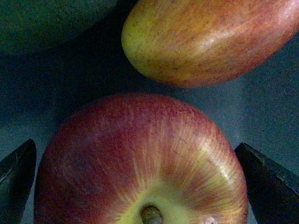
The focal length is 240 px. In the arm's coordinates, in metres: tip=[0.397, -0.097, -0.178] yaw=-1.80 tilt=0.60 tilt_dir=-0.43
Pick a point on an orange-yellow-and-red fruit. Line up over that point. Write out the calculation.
Orange-yellow-and-red fruit: at (225, 14)
Going straight down, the gripper lands at: (134, 149)
Offset right in the picture ≈ 0.025 m
Offset up in the picture ≈ 0.050 m
Picture right, in the arm's axes = (cos(yaw), sin(yaw)) = (cos(-1.80), sin(-1.80)) = (-0.227, -0.974)
Picture up, in the arm's axes = (-sin(yaw), cos(yaw)) = (0.974, -0.227)
Move = offset right · picture right + offset up · picture up = 0.025 · (-0.227, -0.974) + 0.050 · (0.974, -0.227) = (0.043, -0.036) m
Goal = tip + move = (0.397, -0.097) + (0.043, -0.036) = (0.440, -0.133) m
Distance to move = √(0.043² + (-0.036)²) = 0.056 m
Lined up already (within 0.02 m)? 0.056 ≥ 0.02, so no
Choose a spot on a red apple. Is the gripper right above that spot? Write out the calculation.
Red apple: at (133, 154)
Going straight down, the gripper lands at: (134, 149)
Offset right in the picture ≈ -0.007 m
Offset up in the picture ≈ 0.004 m
Picture right, in the arm's axes = (cos(yaw), sin(yaw)) = (cos(-1.80), sin(-1.80)) = (-0.227, -0.974)
Picture up, in the arm's axes = (-sin(yaw), cos(yaw)) = (0.974, -0.227)
Move = offset right · picture right + offset up · picture up = -0.007 · (-0.227, -0.974) + 0.004 · (0.974, -0.227) = (0.005, 0.006) m
Goal = tip + move = (0.397, -0.097) + (0.005, 0.006) = (0.402, -0.091) m
Distance to move = √(0.005² + 0.006²) = 0.008 m
Lined up (within 0.02 m)? 0.008 < 0.02, so yes
